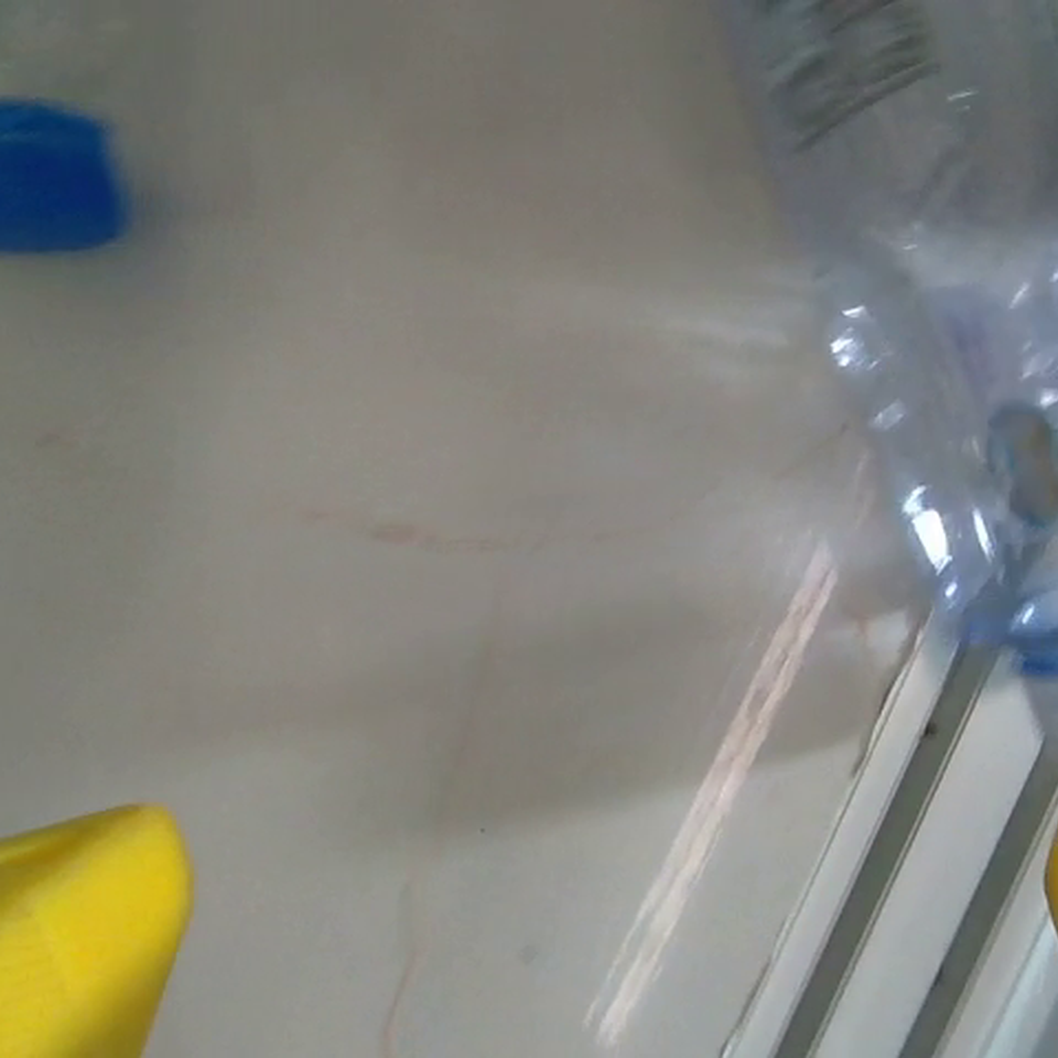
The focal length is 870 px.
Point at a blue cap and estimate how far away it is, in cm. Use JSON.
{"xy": [18, 170], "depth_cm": 14.4}
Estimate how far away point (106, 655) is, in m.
0.186
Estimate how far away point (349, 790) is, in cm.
19.2
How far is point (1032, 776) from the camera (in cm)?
20.6
